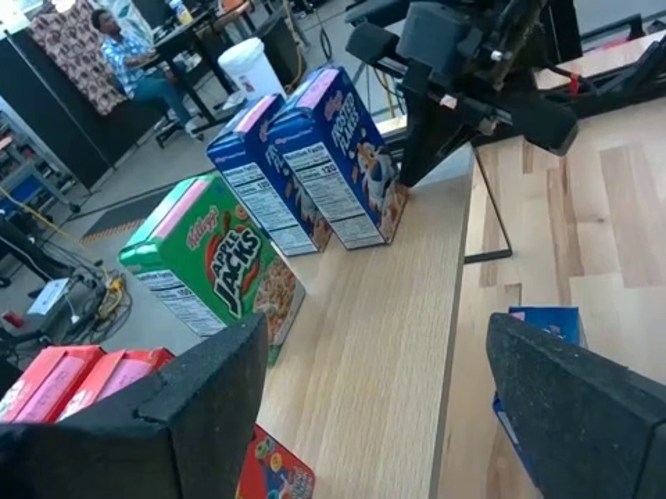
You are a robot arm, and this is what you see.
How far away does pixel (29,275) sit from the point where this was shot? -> 366.5 centimetres
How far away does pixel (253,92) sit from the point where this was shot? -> 361.4 centimetres
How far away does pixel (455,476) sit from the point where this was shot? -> 34.5 centimetres
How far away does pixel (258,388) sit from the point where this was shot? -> 9.7 centimetres
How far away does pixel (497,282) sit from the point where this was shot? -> 46.2 centimetres
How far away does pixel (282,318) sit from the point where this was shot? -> 33.2 centimetres
